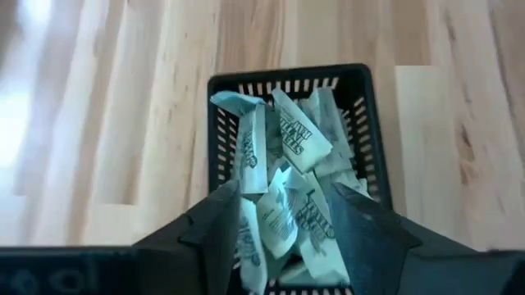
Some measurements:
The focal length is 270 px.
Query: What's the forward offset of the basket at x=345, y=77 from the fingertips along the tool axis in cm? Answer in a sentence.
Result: The forward distance from the fingertips along the tool axis to the basket is 9.5 centimeters.
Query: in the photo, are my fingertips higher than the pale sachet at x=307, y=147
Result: No.
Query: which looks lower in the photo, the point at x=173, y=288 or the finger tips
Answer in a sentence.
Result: The point at x=173, y=288 is lower in the photo.
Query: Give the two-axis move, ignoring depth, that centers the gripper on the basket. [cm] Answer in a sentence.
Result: The lateral and vertical move bringing the gripper in line with the basket is 4.6 centimeters to the right and 4.0 centimeters up.
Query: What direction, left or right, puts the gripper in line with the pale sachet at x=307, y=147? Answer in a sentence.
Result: With respect to the fingers, the pale sachet at x=307, y=147 is located on the right.
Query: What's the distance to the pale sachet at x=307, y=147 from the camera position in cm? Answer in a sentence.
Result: Looking through the camera, the pale sachet at x=307, y=147 is about 18.2 centimeters away.
